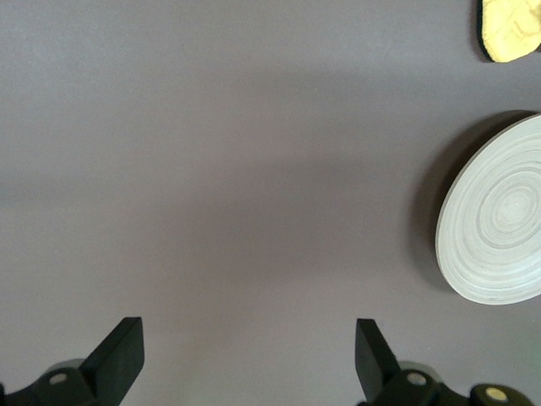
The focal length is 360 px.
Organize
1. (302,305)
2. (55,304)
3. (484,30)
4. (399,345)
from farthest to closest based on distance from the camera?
(399,345) > (302,305) > (55,304) > (484,30)

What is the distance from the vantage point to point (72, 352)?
488mm

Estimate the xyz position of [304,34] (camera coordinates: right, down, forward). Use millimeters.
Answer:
(38, -189, 404)

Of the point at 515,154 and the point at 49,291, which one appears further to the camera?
the point at 515,154

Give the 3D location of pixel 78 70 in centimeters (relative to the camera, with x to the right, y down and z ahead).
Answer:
(-19.8, -13.7, 37.1)

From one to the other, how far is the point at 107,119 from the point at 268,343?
386 millimetres

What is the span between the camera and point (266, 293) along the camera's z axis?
518mm

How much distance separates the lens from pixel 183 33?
37.8cm

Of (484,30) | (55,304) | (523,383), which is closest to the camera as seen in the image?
(484,30)

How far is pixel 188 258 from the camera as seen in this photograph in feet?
1.548

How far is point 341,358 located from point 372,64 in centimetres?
45.2

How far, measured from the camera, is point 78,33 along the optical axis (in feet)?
1.180

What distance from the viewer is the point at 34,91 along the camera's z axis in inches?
14.55

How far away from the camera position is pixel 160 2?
364mm

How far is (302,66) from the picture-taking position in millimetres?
416

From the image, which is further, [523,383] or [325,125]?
[523,383]

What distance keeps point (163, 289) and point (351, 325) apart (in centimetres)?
29.8

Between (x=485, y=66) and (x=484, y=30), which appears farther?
(x=485, y=66)

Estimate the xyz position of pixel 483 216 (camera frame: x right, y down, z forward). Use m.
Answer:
(0.313, 0.020, 0.524)

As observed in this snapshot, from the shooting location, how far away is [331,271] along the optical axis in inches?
20.72

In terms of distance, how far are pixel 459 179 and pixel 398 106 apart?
123 mm

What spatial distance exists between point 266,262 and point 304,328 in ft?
0.448

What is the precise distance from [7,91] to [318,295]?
456mm
